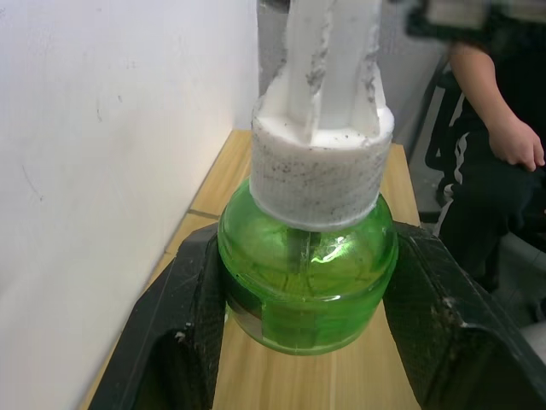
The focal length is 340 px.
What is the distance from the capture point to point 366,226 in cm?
6.6

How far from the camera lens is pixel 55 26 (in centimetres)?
20.6

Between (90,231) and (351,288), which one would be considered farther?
(90,231)

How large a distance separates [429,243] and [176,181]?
35.4 centimetres

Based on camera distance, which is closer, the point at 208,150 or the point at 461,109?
the point at 208,150

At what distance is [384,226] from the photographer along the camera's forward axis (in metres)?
0.070

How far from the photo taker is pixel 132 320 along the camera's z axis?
60 mm

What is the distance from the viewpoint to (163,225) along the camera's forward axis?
14.56 inches

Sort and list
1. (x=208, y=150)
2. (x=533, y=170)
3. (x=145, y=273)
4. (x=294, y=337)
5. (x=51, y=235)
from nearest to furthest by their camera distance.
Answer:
(x=294, y=337)
(x=51, y=235)
(x=145, y=273)
(x=208, y=150)
(x=533, y=170)

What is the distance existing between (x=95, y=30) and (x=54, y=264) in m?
0.166

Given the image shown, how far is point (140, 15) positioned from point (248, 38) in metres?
0.379

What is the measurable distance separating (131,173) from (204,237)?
9.83 inches

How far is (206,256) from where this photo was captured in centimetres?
7.1

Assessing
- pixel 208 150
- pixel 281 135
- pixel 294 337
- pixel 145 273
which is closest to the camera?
pixel 281 135

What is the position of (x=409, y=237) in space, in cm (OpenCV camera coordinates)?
(3.0, 0.8, 7.4)

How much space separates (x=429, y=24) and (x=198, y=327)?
12.7 cm

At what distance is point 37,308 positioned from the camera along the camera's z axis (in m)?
0.211

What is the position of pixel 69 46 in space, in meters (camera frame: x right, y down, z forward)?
(-0.132, -0.102, 0.218)

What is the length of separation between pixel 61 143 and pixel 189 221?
8.39 inches

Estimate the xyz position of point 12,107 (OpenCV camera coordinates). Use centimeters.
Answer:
(-14.2, -5.2, 18.3)

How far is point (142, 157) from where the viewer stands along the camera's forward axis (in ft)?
1.025

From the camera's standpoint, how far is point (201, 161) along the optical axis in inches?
18.34
